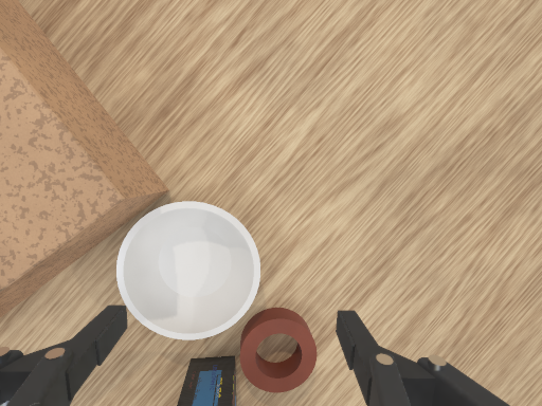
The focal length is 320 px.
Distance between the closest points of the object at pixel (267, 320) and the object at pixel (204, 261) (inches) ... 0.6 inches
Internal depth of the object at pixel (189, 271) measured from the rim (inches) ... 0.9 inches
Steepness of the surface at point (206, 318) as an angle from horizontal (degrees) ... 57°
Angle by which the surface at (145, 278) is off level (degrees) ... 48°
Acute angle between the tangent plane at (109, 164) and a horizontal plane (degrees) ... 90°
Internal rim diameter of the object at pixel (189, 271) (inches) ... 3.1 inches
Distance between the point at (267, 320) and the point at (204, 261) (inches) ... 2.3 inches
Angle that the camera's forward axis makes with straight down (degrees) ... 7°
